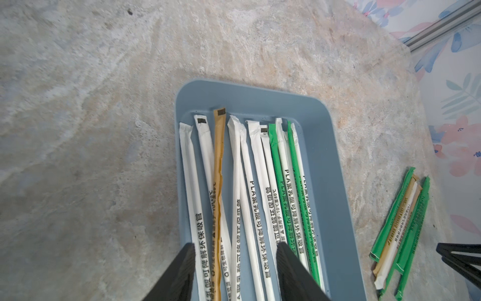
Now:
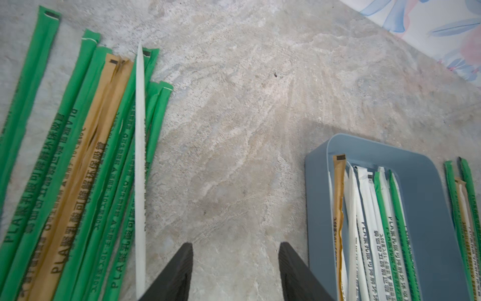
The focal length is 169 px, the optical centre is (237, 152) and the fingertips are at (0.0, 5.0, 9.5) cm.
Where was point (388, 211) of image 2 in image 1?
[284, 164]
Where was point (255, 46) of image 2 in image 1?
out of view
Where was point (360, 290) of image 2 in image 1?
[249, 255]
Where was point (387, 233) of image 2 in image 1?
[281, 187]
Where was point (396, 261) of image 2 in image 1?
[291, 214]
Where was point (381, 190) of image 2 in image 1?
[277, 143]
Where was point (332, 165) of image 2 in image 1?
[212, 122]
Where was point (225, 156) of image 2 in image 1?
[38, 129]
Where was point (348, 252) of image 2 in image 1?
[230, 217]
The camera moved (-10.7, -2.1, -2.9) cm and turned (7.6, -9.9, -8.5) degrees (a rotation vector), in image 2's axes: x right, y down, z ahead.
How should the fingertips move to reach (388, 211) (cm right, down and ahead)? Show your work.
Same point in image 1: (284, 164)
Lens distortion: small
With the camera's turn undone = (284, 164) rotated by (-7.6, 9.9, 8.5) degrees = (314, 198)
Shift in x = 314 - 388 = -74 px
Pixels from centre = 314 - 237 = 77 px
Depth = (focal length * move right - pixels from centre * move ahead) / shift = (169 * (-10.7) - 77 * (-2.9)) / (-74) = (-1808.3 - (-223.3)) / (-74) = -1585 / (-74) = 21.4 cm
Right of the camera ≈ 19.1 cm
Down from the camera ≈ 7.1 cm
From the fingertips = (right, down, depth) - fingertips = (19.1, 7.1, 21.4) - (0.0, 5.0, 9.5) = (19.1, 2.1, 11.9) cm
If I closed now, would that point be between the fingertips? no
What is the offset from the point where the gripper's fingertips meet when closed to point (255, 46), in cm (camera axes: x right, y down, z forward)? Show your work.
Same point in image 1: out of view, so can't triangulate
Depth ≈ 22.9 cm
Right of the camera ≈ 2.4 cm
Down from the camera ≈ -13.4 cm
From the fingertips = (right, down, depth) - fingertips = (2.4, -13.4, 22.9) - (0.0, 5.0, 9.5) = (2.4, -18.4, 13.4) cm
If I closed now, would that point be between the fingertips? no
